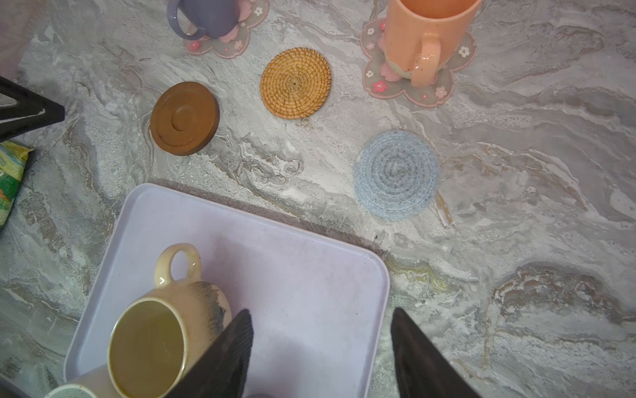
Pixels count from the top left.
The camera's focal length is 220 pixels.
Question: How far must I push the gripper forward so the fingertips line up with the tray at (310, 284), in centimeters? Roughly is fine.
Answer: 14 cm

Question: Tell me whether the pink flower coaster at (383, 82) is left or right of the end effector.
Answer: right

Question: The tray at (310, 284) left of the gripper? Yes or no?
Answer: yes

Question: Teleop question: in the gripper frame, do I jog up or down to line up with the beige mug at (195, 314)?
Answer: down

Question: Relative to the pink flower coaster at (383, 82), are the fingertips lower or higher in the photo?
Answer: lower

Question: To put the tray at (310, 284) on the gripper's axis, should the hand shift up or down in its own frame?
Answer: down

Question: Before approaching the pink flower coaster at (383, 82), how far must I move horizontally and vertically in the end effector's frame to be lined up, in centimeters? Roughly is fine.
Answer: 9 cm right and 8 cm up

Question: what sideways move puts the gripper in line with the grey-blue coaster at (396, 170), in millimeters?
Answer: 97 mm right

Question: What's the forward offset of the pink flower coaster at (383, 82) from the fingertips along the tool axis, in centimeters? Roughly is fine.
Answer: 28 cm

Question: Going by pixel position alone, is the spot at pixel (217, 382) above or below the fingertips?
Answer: below

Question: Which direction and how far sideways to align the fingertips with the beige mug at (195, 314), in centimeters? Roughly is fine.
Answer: 12 cm left

